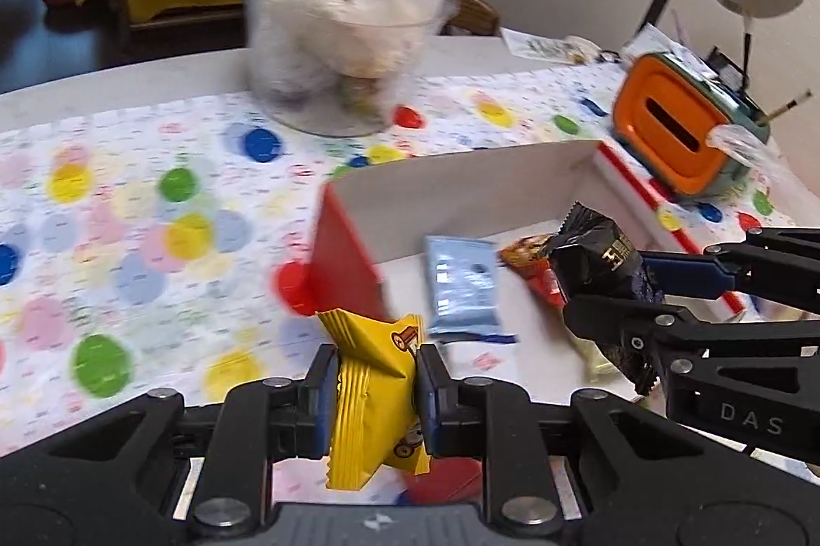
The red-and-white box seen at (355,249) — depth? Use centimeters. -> Around 31.9 centimeters.
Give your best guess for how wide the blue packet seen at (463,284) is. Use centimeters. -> My estimate is 5.7 centimeters.
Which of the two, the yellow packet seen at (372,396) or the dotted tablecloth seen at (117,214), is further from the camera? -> My answer is the dotted tablecloth.
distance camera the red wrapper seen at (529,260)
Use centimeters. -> That's 45.3 centimeters.
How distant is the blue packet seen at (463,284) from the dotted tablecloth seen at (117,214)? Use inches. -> 12.0 inches
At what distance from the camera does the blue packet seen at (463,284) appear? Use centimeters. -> The camera is 41.8 centimeters from the blue packet seen at (463,284).
